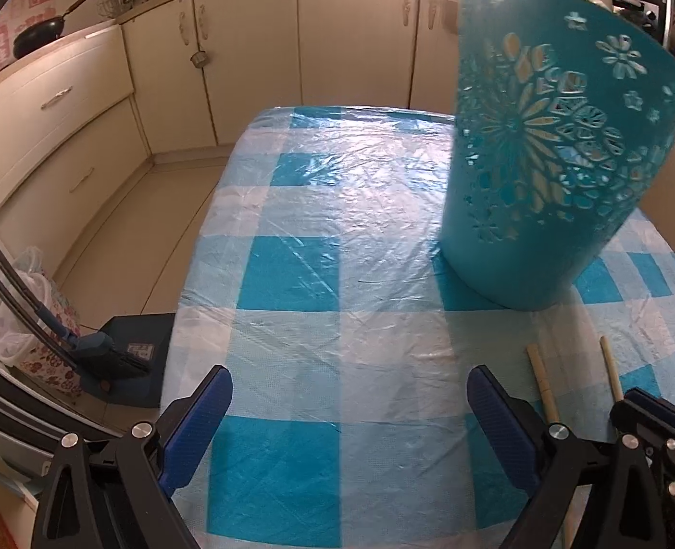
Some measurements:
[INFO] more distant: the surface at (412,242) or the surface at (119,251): The surface at (119,251)
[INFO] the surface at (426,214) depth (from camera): 0.202 m
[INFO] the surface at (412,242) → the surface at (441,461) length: 0.129 m
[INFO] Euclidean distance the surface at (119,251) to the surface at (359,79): 0.975 m
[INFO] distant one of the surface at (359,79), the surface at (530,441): The surface at (359,79)
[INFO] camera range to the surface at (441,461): 0.100 m
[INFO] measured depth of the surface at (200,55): 0.735 m
